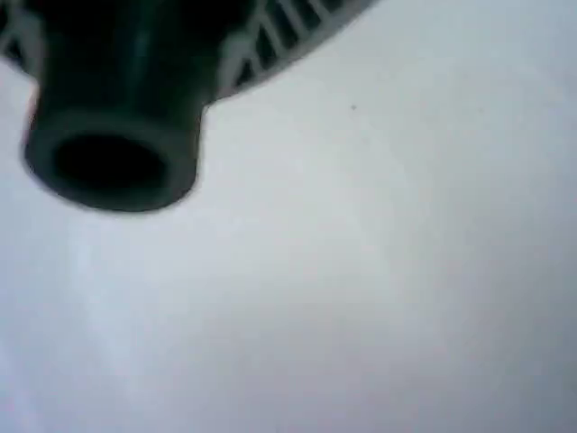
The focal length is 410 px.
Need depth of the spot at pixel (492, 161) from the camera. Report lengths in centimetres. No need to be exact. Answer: Approximately 19 centimetres
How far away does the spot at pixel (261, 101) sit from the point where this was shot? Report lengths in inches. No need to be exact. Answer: Approximately 7 inches
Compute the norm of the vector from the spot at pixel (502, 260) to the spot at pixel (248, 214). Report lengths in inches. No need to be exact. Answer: Approximately 5 inches
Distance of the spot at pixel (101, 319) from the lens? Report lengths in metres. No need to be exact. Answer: Approximately 0.22 metres
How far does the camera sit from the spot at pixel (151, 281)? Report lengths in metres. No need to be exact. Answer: Approximately 0.21 metres
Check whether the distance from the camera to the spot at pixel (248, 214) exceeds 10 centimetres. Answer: Yes
